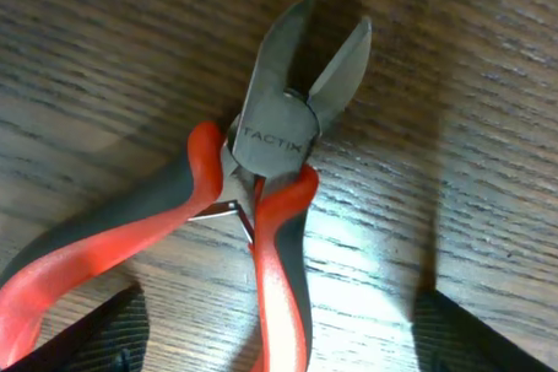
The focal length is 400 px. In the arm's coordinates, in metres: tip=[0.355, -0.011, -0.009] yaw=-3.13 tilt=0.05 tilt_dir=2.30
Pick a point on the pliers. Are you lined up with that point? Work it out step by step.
Pliers: at (250, 160)
Spot straight below the gripper: (277, 309)
Gap right in the picture ≈ -0.005 m
Gap up in the picture ≈ 0.043 m
Picture right, in the arm's axes = (cos(yaw), sin(yaw)) = (cos(-3.13), sin(-3.13)) = (-1.000, -0.012)
Picture up, in the arm's axes = (-sin(yaw), cos(yaw)) = (0.012, -1.000)
Move = gap right × picture right + gap up × picture up = -0.005 × (-1.000, -0.012) + 0.043 × (0.012, -1.000) = (0.006, -0.043) m
Target = tip + move = (0.355, -0.011) + (0.006, -0.043) = (0.361, -0.054) m
Length of the move = √(0.006² + (-0.043)²) = 0.043 m
Lined up (within 0.02 m)? 0.043 ≥ 0.02, so no
